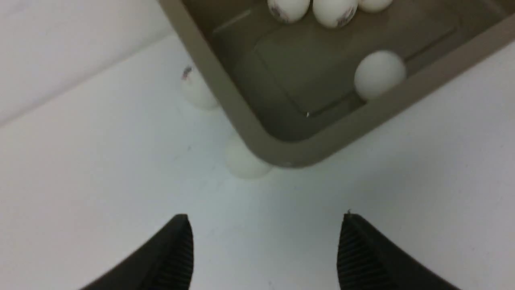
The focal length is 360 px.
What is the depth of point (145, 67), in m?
0.382
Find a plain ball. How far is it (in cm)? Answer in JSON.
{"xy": [247, 167], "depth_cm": 31.7}
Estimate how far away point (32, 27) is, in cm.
29.6
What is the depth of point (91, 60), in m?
0.348
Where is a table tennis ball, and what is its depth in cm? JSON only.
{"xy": [381, 73], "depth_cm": 29.7}
